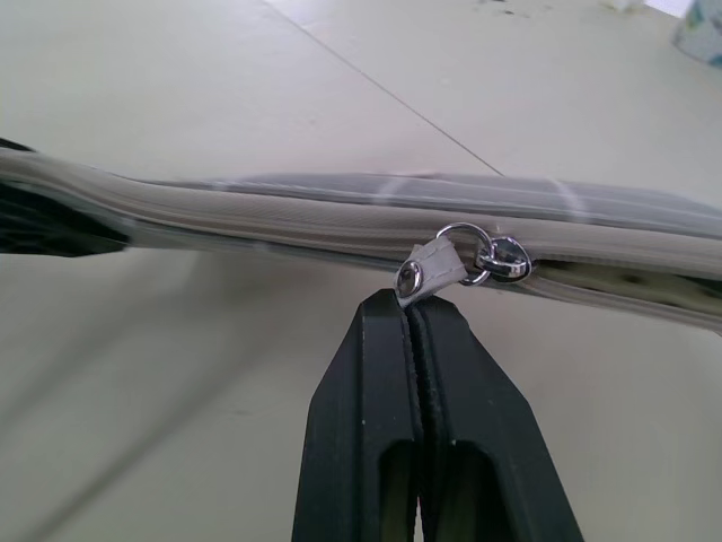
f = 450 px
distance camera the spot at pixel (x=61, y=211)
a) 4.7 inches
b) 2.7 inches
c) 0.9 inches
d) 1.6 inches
a)
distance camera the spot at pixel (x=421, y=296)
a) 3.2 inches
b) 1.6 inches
a)
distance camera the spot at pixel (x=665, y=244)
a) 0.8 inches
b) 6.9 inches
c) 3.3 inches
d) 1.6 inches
c)
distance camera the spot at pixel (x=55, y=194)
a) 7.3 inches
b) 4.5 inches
b)
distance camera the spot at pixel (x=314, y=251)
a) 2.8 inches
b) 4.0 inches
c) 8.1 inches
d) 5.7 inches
b)
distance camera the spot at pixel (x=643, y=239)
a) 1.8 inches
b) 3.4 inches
b)
